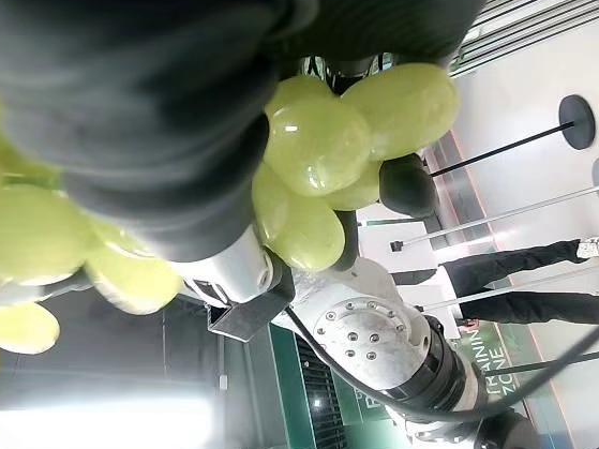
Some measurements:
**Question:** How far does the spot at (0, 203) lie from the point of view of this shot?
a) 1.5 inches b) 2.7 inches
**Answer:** b

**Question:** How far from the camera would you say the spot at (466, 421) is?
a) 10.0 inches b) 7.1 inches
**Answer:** a

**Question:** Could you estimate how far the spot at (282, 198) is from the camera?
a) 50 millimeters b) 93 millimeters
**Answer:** b

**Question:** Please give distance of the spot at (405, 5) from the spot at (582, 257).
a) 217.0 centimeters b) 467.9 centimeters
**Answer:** a

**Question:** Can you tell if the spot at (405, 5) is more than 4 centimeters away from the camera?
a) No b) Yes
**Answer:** b

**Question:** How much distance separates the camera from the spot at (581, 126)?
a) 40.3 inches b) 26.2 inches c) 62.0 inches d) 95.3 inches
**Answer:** c

